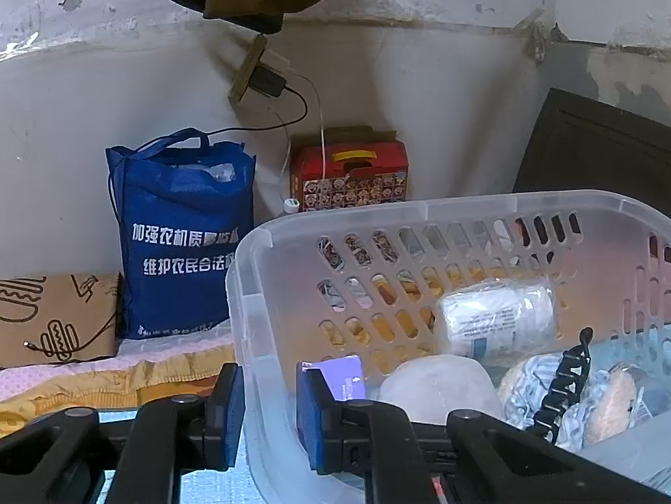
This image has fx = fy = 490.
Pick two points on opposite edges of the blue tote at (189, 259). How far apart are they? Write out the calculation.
True size ≈ 36.5 cm
Edge pixels: (178, 131), (196, 330)
Size in the image = √((196 - 178)² + (330 - 131)²) = 200 px
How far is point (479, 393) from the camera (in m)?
0.214
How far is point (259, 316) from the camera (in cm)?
18.7
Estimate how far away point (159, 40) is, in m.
0.780
